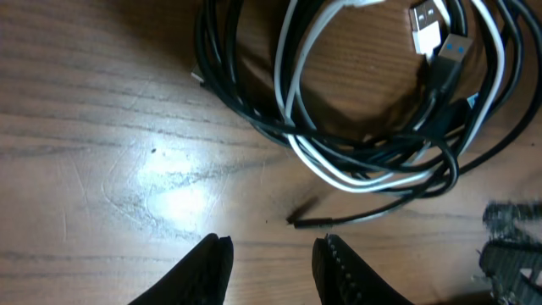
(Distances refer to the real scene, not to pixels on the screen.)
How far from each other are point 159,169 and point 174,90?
4.5cm

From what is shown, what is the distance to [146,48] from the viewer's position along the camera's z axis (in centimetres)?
12.2

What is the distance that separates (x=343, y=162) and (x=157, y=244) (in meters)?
0.125

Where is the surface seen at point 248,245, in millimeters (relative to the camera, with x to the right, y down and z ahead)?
(-17, 65, 194)

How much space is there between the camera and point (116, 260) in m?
0.169

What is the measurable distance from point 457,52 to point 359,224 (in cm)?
13.5

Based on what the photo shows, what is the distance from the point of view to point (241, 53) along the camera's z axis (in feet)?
0.441

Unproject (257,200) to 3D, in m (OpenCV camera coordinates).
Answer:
(-0.010, 0.030, 0.178)

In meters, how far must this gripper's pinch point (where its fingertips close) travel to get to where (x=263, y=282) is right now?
0.140

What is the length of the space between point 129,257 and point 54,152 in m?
0.078

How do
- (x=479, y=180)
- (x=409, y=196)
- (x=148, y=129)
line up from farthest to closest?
(x=479, y=180) > (x=409, y=196) > (x=148, y=129)

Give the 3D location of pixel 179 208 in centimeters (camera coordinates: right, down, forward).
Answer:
(-5.6, 3.3, 16.4)

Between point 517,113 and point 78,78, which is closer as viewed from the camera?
point 78,78

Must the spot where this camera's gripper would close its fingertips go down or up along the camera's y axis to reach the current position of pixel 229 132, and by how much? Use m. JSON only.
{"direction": "up", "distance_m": 0.045}

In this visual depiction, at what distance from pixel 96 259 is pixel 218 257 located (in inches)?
4.78

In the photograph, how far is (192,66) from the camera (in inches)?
5.16

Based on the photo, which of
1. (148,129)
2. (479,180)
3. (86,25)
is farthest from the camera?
(479,180)

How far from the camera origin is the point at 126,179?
0.482 ft

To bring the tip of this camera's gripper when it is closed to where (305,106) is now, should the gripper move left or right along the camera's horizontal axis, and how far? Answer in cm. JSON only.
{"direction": "right", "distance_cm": 2.0}

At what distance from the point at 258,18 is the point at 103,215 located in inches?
5.29

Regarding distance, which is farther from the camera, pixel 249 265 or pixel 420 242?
pixel 420 242

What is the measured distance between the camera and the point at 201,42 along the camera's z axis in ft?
0.403

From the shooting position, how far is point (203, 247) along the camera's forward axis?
3.19 inches

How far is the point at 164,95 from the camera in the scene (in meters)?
0.133

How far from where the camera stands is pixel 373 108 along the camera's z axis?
171 mm

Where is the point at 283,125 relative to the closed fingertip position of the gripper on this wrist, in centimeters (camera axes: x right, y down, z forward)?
(0.6, -4.7, 4.3)

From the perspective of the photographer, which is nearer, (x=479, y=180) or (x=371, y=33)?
(x=371, y=33)
